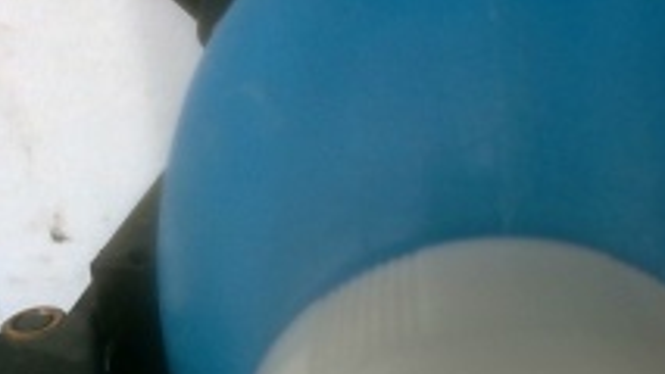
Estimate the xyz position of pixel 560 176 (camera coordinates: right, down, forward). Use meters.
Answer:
(0.026, -0.001, 0.076)

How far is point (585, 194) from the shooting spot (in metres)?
0.08

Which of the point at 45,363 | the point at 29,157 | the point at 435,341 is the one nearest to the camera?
the point at 435,341

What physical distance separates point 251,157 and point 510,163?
0.03 m

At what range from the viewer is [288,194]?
0.08 m

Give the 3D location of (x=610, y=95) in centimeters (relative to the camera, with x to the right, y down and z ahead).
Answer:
(3.2, -1.1, 7.7)

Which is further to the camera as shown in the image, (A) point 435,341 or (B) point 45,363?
(B) point 45,363

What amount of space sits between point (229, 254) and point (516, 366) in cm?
4.2

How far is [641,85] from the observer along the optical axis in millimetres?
79

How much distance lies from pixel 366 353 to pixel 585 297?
0.02m

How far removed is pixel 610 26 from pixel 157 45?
0.699 feet

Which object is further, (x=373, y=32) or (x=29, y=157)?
(x=29, y=157)

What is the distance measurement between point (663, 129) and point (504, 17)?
0.02 meters

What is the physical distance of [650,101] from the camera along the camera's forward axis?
7.9 centimetres

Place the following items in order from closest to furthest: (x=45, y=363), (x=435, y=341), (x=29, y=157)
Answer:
(x=435, y=341) → (x=45, y=363) → (x=29, y=157)

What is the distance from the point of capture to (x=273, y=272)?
0.08 meters

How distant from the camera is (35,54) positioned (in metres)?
0.27

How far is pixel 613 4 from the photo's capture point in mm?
81

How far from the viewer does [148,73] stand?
0.27 m

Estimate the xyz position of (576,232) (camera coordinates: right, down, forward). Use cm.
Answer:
(2.7, 0.5, 7.5)

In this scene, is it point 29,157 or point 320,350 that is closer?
point 320,350

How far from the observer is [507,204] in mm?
76
